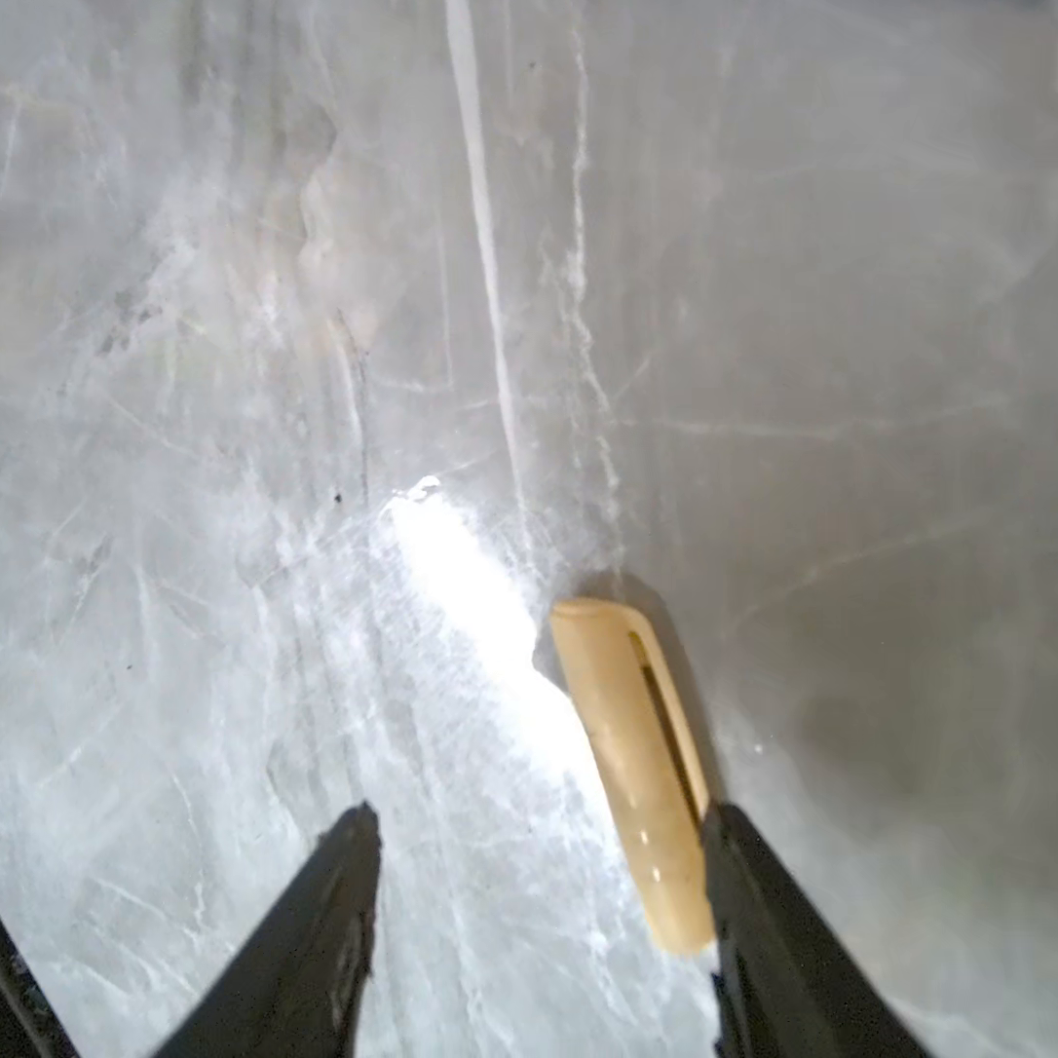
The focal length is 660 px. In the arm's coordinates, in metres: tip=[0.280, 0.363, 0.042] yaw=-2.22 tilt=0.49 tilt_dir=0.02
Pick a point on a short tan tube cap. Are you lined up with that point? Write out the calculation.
Short tan tube cap: pixel (635, 768)
Spot straight below the gripper: (583, 752)
Error right in the image ~ 0.011 m
Error up in the image ~ 0.001 m
Image right, in the arm's axes = (cos(yaw), sin(yaw)) = (cos(-2.22), sin(-2.22)) = (-0.605, -0.797)
Image up, in the arm's axes = (-sin(yaw), cos(yaw)) = (0.797, -0.605)
Move = error right * image right + error up * image up = 0.011 * (-0.605, -0.797) + 0.001 * (0.797, -0.605) = (-0.006, -0.009) m
New position = tip + move = (0.280, 0.363) + (-0.006, -0.009) = (0.274, 0.354) m
Length of the move = sqrt((-0.006)**2 + (-0.009)**2) = 0.011 m
Lined up (within 0.02 m)? 0.011 < 0.02, so yes
